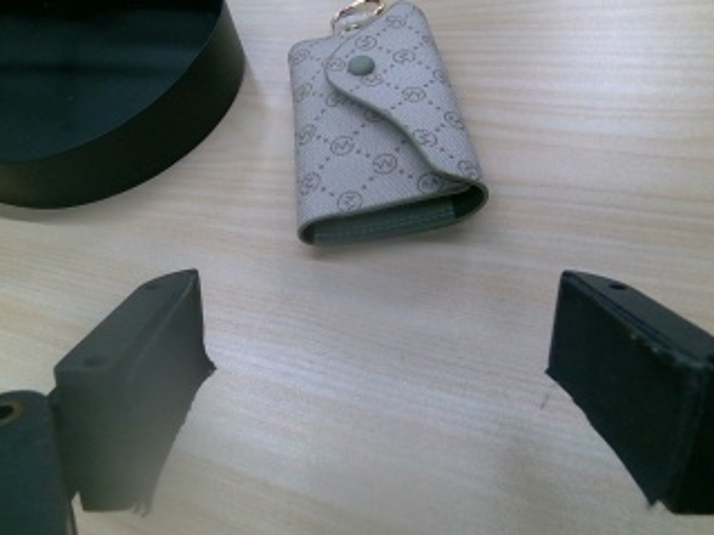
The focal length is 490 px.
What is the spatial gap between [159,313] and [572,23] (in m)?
0.23

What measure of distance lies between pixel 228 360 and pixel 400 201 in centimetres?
7.7

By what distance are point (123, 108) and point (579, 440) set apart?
0.24 meters

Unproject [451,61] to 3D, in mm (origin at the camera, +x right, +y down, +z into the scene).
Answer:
(43, -93, 221)

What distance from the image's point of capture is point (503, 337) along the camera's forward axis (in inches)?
5.93

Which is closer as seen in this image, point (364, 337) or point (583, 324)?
point (583, 324)

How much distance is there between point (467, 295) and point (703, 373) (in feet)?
0.31

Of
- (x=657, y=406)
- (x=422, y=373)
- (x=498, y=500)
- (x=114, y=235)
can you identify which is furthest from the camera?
(x=114, y=235)

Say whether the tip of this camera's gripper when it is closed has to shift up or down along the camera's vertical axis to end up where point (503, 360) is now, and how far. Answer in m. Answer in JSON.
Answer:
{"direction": "down", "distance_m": 0.021}

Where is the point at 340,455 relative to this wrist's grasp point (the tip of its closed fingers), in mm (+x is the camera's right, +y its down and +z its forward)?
(-8, 48, 26)

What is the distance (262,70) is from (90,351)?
0.671 feet

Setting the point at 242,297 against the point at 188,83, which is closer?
the point at 242,297

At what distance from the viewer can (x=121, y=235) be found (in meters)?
0.20

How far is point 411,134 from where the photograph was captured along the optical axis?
0.531 ft

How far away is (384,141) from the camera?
169mm

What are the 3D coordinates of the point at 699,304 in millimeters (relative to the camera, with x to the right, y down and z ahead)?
(101, 11, 147)

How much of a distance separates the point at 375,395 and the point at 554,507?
54 mm

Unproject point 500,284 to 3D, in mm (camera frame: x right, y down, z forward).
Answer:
(46, 5, 160)

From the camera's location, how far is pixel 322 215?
0.16 m

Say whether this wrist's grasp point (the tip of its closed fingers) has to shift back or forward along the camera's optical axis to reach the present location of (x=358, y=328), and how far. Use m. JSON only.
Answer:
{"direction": "forward", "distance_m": 0.046}

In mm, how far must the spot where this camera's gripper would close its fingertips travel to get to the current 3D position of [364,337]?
47

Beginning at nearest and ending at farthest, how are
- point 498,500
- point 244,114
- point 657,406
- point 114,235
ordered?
point 657,406
point 498,500
point 114,235
point 244,114

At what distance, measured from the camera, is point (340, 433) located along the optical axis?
0.466 feet

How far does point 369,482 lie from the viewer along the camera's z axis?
5.28 inches

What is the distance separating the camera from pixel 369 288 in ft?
0.54

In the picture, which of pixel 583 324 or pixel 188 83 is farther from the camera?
pixel 188 83

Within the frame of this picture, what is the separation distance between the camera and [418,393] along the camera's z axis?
0.477ft
